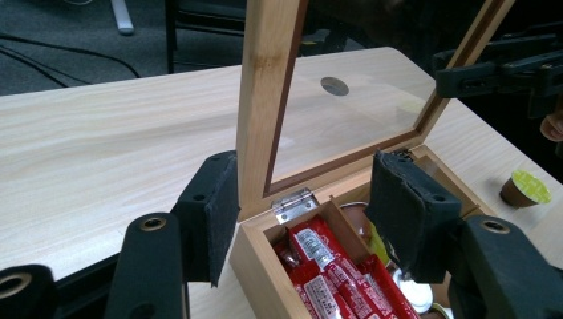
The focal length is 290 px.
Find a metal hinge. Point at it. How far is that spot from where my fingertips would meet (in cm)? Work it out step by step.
Where the fingertips would meet: at (305, 178), depth ~ 11.4 cm
Metal hinge: at (298, 202), depth ~ 22.8 cm
Forward = object depth - fingertip depth = 22.8 - 11.4 = 11.4 cm
Right of the fingertips ~ 0.4 cm
Down from the fingertips ~ 2.7 cm
Distance = sqrt(forward**2 + right**2 + down**2) = sqrt(11.4**2 + 0.4**2 + 2.7**2) = 11.7 cm
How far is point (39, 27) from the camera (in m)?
1.30
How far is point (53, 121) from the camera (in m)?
0.30
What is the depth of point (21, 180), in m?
0.26
